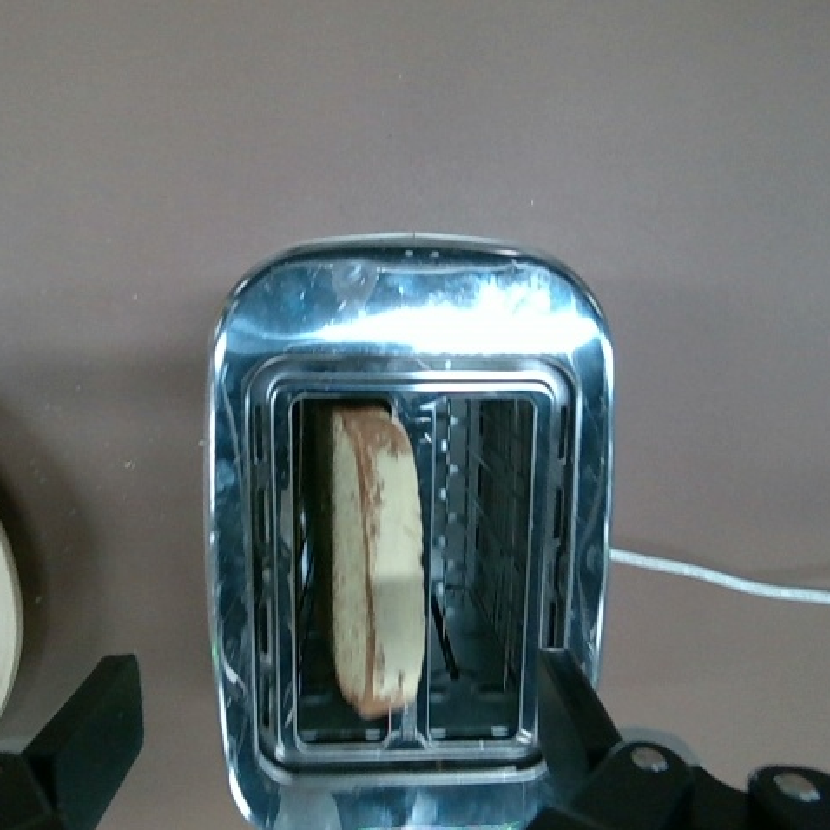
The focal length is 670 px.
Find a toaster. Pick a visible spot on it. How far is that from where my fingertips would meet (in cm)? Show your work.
Where the fingertips would meet: pixel (339, 664), depth ≈ 16.4 cm
Toaster: pixel (478, 339), depth ≈ 23.9 cm
Ahead = object depth − fingertip depth = 23.9 − 16.4 = 7.5 cm
Right of the fingertips ≈ 4.4 cm
Down from the fingertips ≈ -8.8 cm
Straight-line distance = √(ahead² + right² + down²) = √(7.5² + 4.4² + (-8.8)²) = 12.4 cm
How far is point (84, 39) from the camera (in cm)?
38.2
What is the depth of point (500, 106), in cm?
39.7
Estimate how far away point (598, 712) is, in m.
0.120
